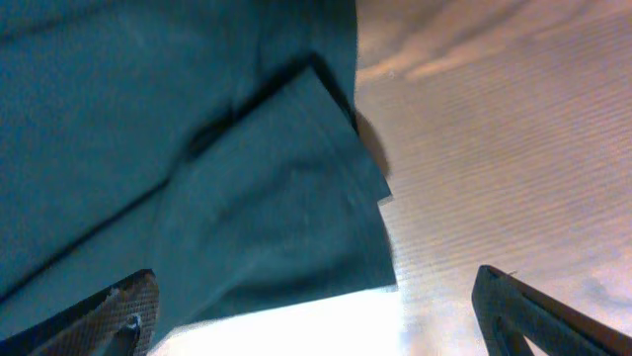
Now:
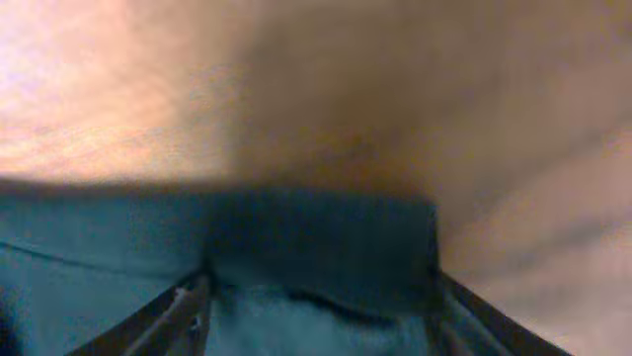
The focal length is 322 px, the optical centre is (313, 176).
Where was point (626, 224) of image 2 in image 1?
[484, 33]
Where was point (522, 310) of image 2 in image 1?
[440, 82]
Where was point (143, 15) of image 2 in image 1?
out of view
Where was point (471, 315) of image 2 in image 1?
on the gripper
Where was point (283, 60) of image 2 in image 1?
out of view
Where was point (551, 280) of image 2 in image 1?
[453, 64]
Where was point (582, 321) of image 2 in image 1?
[467, 86]
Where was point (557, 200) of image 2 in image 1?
[454, 21]
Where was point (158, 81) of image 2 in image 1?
out of view
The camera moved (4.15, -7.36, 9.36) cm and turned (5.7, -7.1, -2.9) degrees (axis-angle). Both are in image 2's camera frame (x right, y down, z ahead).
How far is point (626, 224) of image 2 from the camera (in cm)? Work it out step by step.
Match in image 1: (484, 33)
Lens distortion: small
Without the rotation = (484, 33) rotated by (-5.7, 7.1, 2.9) degrees = (538, 70)
Shift in y = 70 − 224 = -154 px
Pixels from centre = 70 − 176 = -106 px
Depth = (focal length × move down − pixels from centre × move ahead) / shift = (322 × (-7.36) − (-106) × 9.36) / (-154) = (-2369.92 − (-992.16)) / (-154) = -1377.76 / (-154) = 8.9 cm
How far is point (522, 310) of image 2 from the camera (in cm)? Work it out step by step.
Match in image 1: (440, 82)
Lens distortion: small
Without the rotation = (440, 82) rotated by (-5.7, 7.1, 2.9) degrees = (489, 119)
Shift in y = 119 − 310 = -191 px
Pixels from centre = 119 − 176 = -57 px
Depth = (focal length × move down − pixels from centre × move ahead) / shift = (322 × (-7.36) − (-57) × 9.36) / (-191) = (-2369.92 − (-533.52)) / (-191) = -1836.4 / (-191) = 9.6 cm
